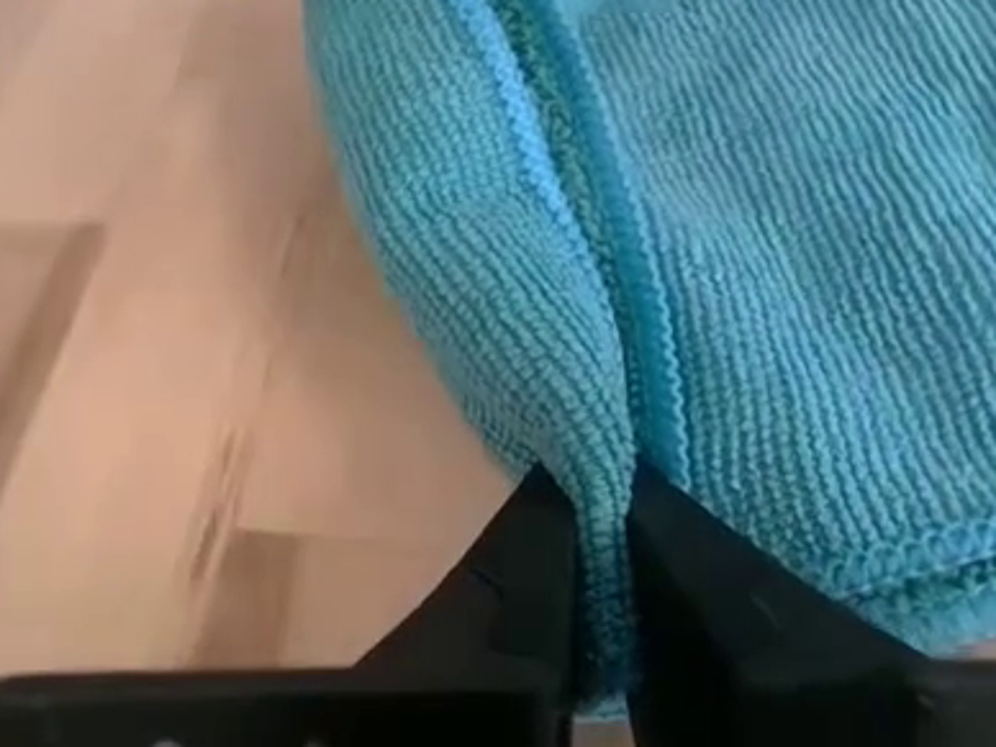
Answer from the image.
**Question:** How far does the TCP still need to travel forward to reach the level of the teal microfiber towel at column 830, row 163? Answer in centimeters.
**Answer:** 3.5

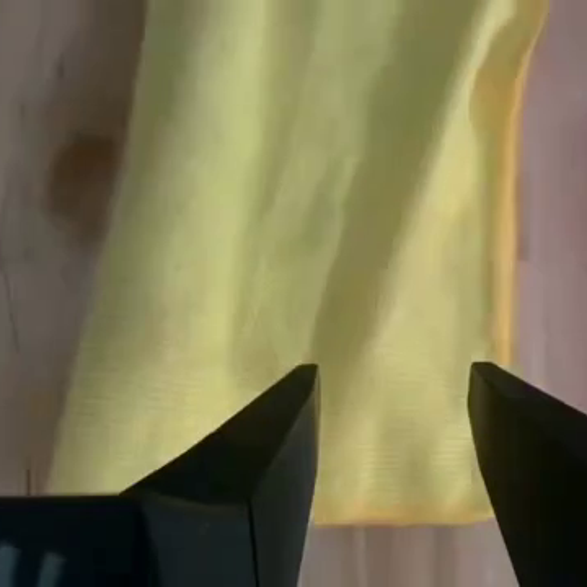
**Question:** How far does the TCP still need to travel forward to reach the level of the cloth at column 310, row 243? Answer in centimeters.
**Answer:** 6.1

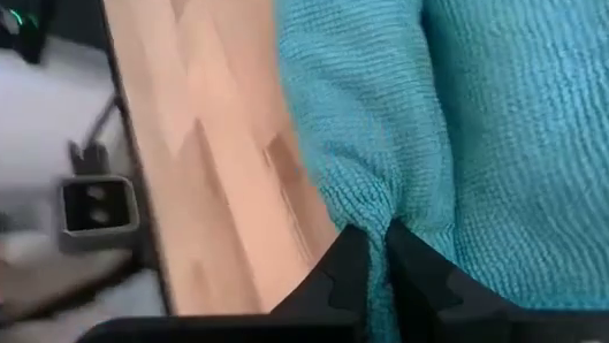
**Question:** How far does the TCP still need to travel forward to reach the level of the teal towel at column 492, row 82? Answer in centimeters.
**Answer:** 0.7

